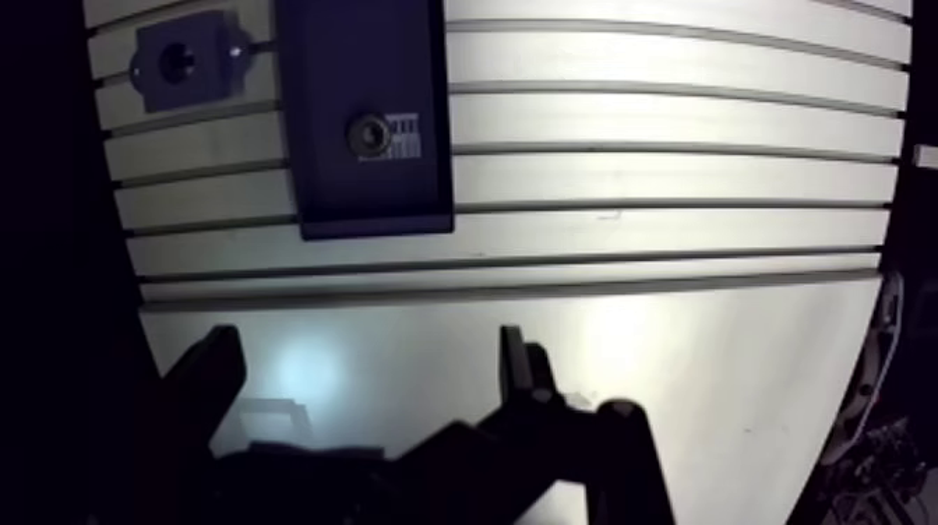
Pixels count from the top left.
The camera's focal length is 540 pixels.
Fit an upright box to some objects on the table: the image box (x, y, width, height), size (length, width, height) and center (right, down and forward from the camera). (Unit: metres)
purple block with hole: [130, 10, 120, 103], [0.111, 0.074, 0.030], [-0.231, -0.167, 0.375] m

